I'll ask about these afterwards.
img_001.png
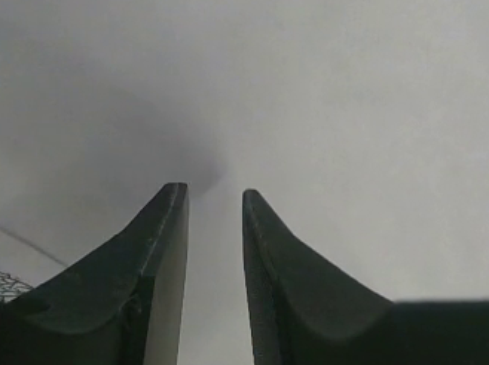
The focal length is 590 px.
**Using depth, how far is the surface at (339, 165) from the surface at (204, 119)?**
0.046 meters

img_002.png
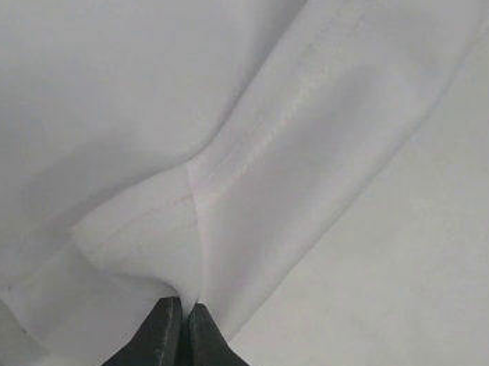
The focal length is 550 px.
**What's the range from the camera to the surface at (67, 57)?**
0.173 meters

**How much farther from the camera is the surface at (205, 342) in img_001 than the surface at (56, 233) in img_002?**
0.038 meters

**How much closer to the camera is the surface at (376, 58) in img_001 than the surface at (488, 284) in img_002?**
0.074 meters

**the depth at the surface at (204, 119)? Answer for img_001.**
0.160 meters

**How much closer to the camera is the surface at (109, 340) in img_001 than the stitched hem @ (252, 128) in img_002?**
0.137 meters

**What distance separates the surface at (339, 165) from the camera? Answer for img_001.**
0.179 meters

